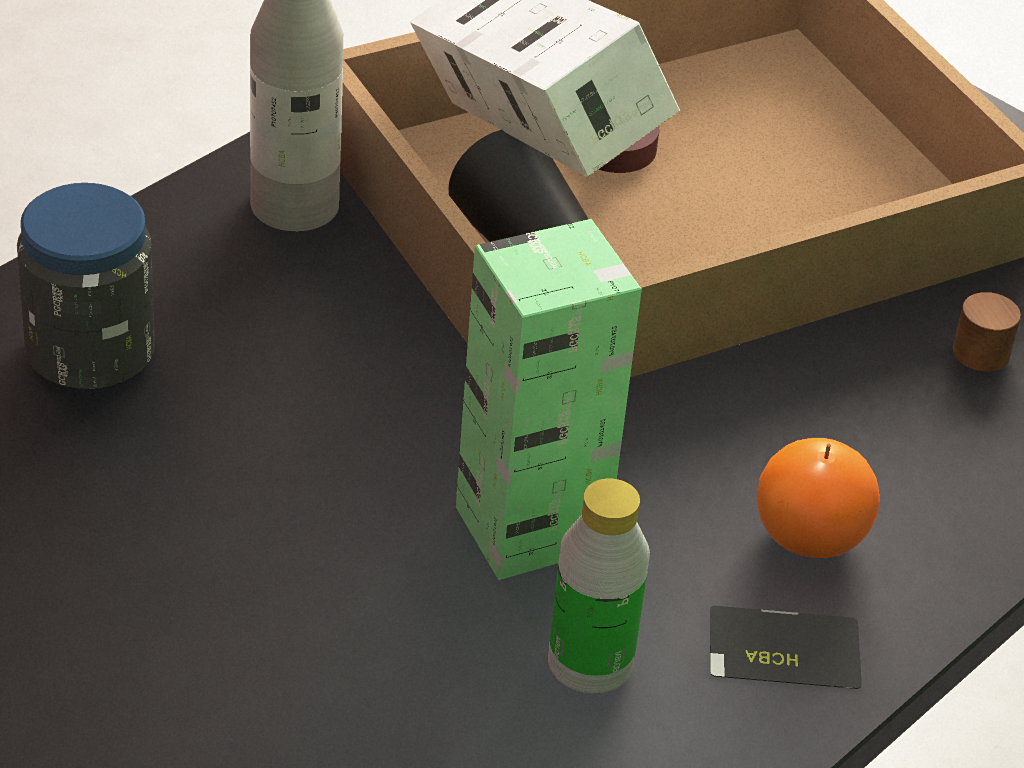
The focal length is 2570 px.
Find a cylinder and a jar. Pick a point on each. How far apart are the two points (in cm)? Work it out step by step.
Cylinder: at (986, 331), depth ≈ 164.0 cm
Jar: at (86, 285), depth ≈ 153.1 cm
Offset in the image plane ≈ 55.6 cm
Depth offset = 164.0 − 153.1 = 10.9 cm
Total distance = √(offset in the image plane² + depth offset²) = √(55.6² + 10.9²) = 56.7 cm
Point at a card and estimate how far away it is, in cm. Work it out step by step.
Location: (784, 647)
Opposite edges: (710, 640), (859, 653)
Apparent span = √((859 − 710)² + (653 − 640)²) = 150 px
Actual span ≈ 8.5 cm
Distance from the camera = focal length × actual span / apparent span = 2570 × 8.5 / 150 = 145.6 cm
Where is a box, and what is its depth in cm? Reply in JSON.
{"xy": [549, 74], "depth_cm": 157.4}
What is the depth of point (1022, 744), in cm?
229.7
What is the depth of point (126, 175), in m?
2.81
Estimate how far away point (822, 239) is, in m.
1.64
